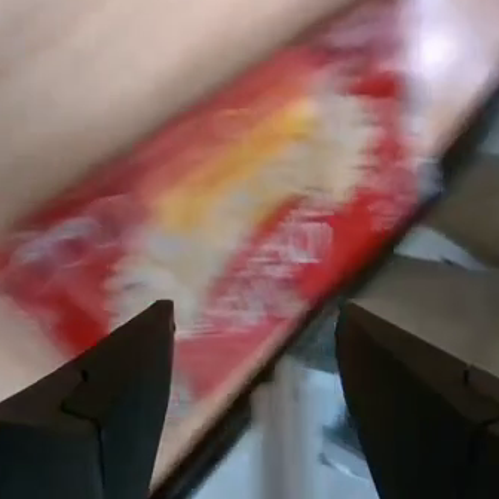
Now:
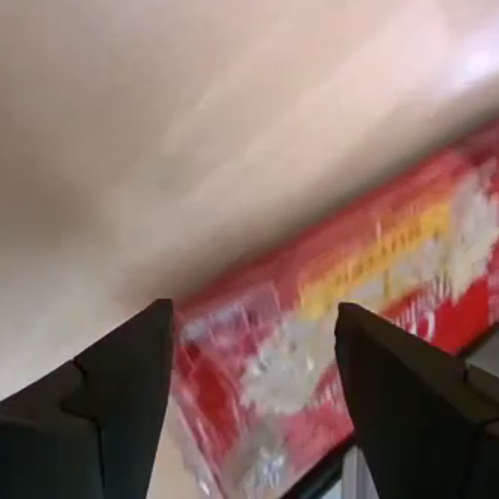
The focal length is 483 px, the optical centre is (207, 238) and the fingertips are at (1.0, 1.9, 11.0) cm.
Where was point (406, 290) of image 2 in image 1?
[277, 198]
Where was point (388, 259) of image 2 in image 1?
[249, 165]
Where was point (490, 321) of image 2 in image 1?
[382, 228]
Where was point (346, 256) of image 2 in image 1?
[199, 163]
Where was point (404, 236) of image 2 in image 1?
[261, 141]
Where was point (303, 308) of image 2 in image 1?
[161, 219]
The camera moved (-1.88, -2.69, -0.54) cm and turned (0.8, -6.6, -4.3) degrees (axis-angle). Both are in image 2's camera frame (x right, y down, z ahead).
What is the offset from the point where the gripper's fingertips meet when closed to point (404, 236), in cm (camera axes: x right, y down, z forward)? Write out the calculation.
In image 1: (261, 141)
Lens distortion: small
With the camera's turn undone = (261, 141) rotated by (-0.8, 6.6, 4.3) degrees = (325, 153)
Parallax in y = 153 − 236 = -83 px
Pixels from centre = 153 − 238 = -85 px
Depth = (focal length × move down − pixels from centre × move ahead) ÷ parallax = (483 × (-2.69) − (-85) × (-0.54)) ÷ (-83) = (-1299.27 − 45.9) ÷ (-83) = -1345.17 ÷ (-83) = 16.2 cm
Right of the camera = (x − centre x) × depth ÷ focal length = (404 − 207) × 16.2 ÷ 483 = 6.6 cm
Down from the camera = (y − centre y) × depth ÷ focal length = (236 − 238) × 16.2 ÷ 483 = -0.1 cm
Offset = (right, down, depth) − fingertips = (6.6, -0.1, 16.2) − (1.0, 1.9, 11.0) = (5.6, -2.0, 5.2) cm
Between the fingers? no
